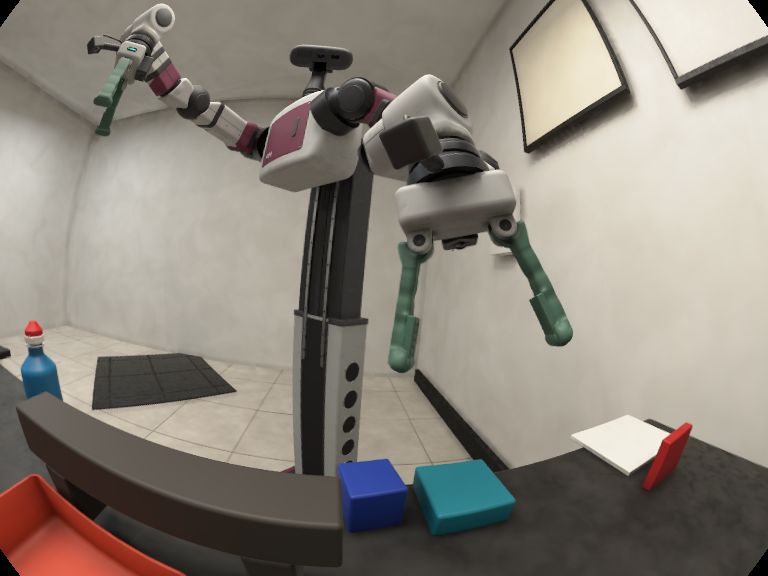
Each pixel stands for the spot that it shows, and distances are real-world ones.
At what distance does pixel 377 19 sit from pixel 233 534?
257.1 centimetres

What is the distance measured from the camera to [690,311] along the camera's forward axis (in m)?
0.41

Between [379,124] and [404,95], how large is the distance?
0.136 feet

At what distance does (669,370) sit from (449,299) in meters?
1.75

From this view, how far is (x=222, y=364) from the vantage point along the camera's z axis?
2482 mm

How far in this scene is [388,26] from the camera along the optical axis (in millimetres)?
1518

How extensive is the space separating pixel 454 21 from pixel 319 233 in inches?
82.38

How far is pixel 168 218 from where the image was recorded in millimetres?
2405

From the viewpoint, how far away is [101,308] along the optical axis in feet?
7.41

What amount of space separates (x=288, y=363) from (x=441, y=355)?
152.8cm

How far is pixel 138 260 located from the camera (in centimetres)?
235.3

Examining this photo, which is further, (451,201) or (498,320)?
(498,320)

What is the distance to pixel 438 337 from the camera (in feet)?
7.66

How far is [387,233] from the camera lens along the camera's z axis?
277.7cm

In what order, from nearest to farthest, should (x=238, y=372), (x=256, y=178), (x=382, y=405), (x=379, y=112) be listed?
(x=379, y=112) < (x=382, y=405) < (x=238, y=372) < (x=256, y=178)

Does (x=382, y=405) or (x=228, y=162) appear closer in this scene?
(x=382, y=405)

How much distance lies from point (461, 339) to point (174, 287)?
2.90 m

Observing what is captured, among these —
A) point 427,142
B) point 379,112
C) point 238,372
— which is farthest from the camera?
point 238,372

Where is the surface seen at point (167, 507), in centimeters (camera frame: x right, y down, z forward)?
(-10.5, 10.7, 7.6)

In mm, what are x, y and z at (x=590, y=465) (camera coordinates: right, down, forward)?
(275, 236, 246)

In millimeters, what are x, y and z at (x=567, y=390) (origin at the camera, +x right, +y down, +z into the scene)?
(695, 388, 852)

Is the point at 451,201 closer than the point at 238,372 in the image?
Yes

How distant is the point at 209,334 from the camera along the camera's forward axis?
8.297 feet
